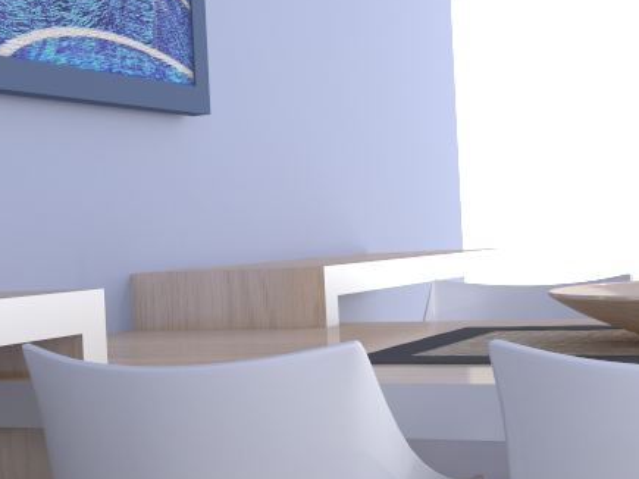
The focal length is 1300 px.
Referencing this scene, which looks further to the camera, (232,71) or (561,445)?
(232,71)

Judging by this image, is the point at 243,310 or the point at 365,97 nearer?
the point at 243,310

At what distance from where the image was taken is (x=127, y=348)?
2.30 m

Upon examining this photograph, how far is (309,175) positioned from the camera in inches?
143

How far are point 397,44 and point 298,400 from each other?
304 centimetres

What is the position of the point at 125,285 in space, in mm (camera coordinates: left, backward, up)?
(416, -2781, -99)

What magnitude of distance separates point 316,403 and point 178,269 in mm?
1645

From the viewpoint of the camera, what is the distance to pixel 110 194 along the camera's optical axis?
275 cm

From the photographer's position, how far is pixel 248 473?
1.37 meters

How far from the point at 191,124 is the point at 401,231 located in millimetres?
1325

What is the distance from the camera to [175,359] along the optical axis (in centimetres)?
205

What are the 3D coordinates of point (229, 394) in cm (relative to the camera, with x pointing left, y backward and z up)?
(9, -136, -16)

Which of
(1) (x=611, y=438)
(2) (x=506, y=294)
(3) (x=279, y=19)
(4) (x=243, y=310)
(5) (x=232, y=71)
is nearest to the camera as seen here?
(1) (x=611, y=438)

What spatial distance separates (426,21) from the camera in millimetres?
4531

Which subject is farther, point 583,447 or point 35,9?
point 35,9

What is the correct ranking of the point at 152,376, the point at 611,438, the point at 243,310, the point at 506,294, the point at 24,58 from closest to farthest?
the point at 611,438
the point at 152,376
the point at 24,58
the point at 243,310
the point at 506,294

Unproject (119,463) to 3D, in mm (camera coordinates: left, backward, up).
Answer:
(221, -1435, -248)

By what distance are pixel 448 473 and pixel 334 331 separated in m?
0.42

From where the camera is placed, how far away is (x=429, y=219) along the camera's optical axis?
4472 millimetres

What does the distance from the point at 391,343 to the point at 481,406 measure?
2.06 ft

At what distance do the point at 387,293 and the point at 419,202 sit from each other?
0.43 m

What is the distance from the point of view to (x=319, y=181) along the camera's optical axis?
3685 millimetres

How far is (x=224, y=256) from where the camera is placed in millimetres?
3173
